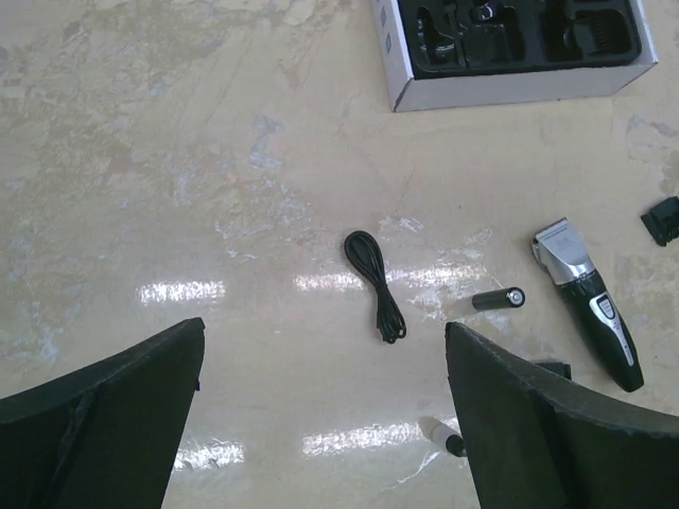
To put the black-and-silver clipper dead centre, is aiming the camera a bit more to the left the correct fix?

No

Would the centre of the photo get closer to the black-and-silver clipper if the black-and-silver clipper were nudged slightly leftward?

Yes

